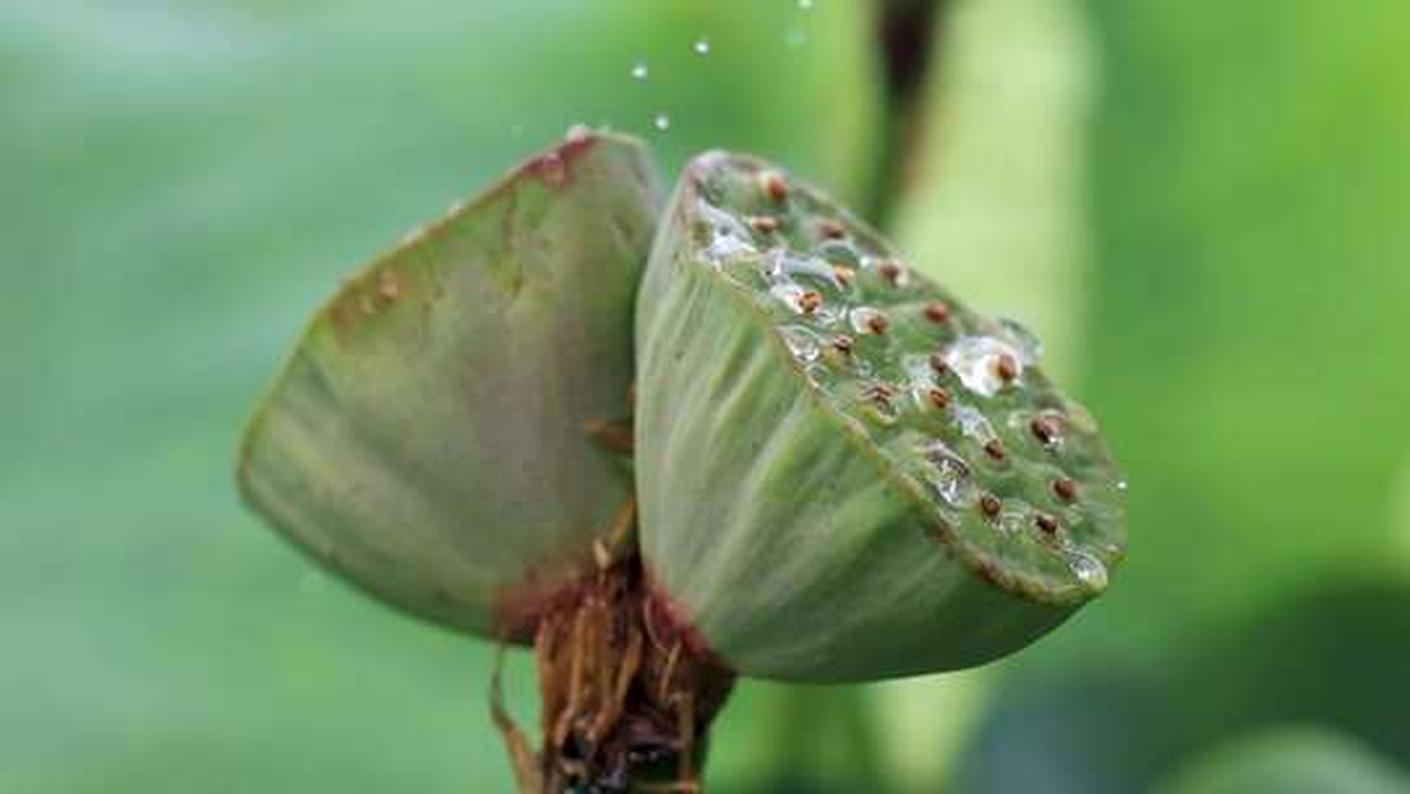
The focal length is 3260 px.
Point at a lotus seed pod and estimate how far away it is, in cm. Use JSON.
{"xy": [847, 447], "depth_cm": 40.3}
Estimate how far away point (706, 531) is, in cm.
42.5
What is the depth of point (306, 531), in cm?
48.1
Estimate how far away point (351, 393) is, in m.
0.46
